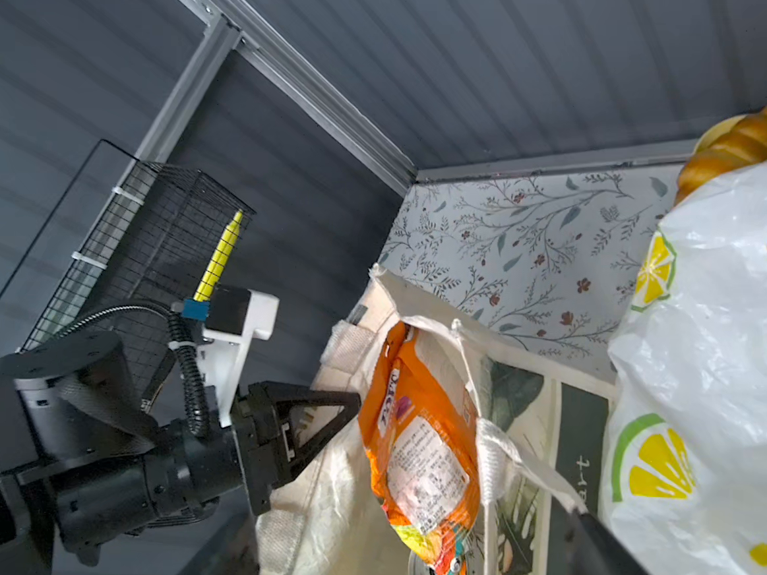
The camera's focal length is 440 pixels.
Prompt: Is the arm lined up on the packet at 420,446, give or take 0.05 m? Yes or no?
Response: No.

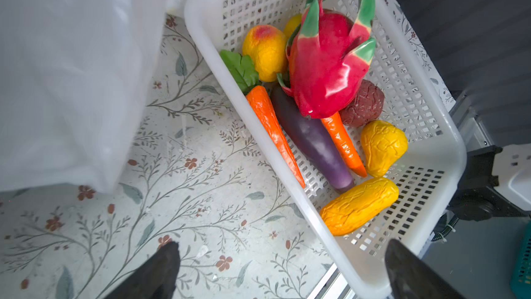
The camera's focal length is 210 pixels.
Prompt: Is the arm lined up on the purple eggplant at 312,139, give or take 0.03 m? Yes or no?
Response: No.

